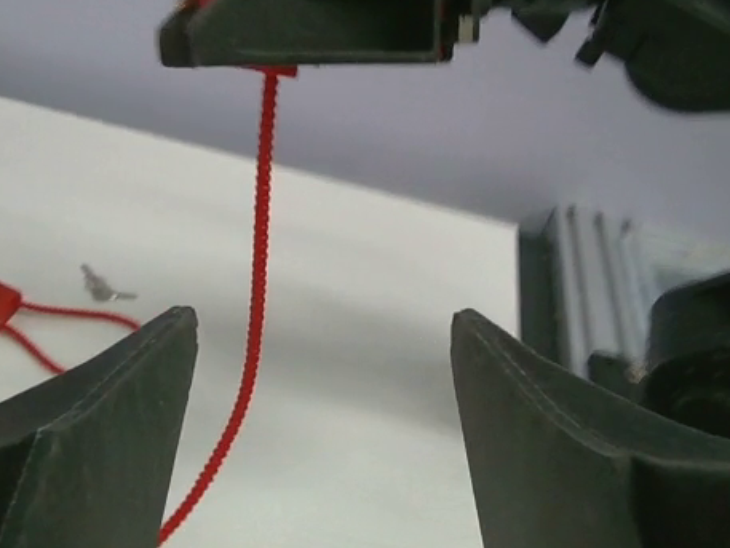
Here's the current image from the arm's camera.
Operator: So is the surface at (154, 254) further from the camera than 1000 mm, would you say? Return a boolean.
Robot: false
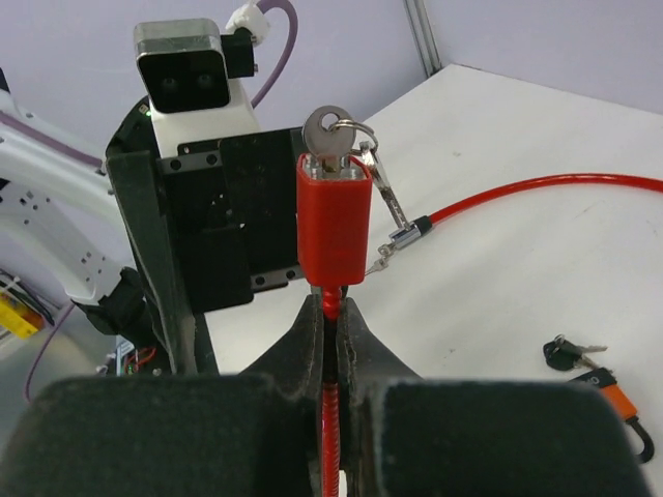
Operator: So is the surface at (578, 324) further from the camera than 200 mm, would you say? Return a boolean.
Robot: true
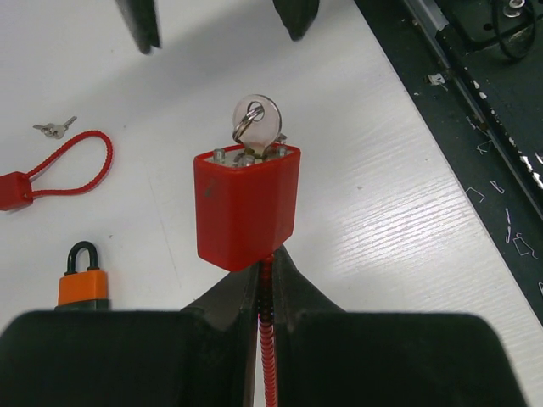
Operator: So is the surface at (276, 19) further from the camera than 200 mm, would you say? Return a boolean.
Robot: true
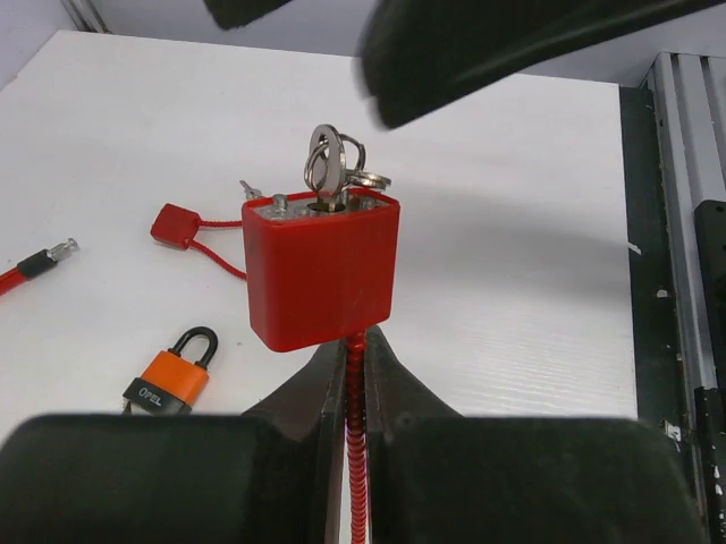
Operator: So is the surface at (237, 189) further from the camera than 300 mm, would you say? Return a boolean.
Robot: true
